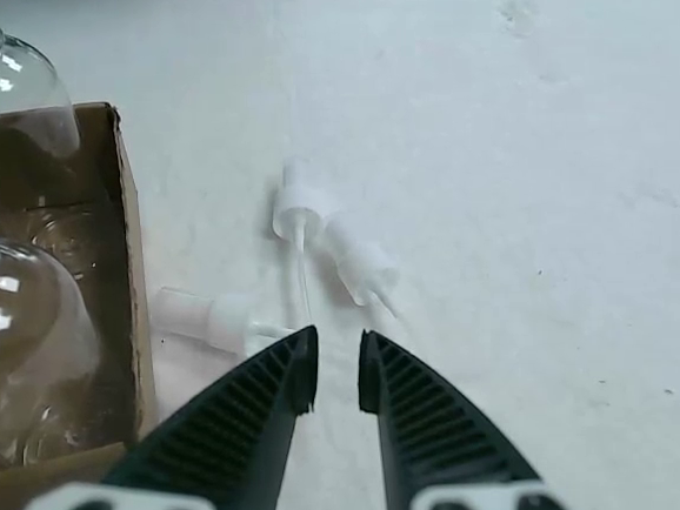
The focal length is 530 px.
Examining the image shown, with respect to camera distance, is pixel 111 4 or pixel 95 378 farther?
pixel 111 4

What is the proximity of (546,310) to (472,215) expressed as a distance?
0.064m

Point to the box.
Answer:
(130, 252)

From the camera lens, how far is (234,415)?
102 mm

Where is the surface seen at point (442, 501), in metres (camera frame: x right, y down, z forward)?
(0.014, 0.035, 0.074)

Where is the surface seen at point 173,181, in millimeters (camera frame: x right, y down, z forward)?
(-87, -39, 281)

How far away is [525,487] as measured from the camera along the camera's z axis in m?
0.077

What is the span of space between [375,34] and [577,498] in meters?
0.317

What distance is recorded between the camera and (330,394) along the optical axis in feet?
0.704

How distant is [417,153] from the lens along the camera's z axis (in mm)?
308

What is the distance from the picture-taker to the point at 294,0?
1.320ft

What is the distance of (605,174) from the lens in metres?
0.309

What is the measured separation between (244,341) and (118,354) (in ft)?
0.170

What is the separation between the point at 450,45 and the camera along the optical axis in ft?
1.252

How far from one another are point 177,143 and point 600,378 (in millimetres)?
245

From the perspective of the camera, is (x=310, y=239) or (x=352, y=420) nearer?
(x=352, y=420)

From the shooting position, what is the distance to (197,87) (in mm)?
330

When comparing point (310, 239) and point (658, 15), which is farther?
point (658, 15)
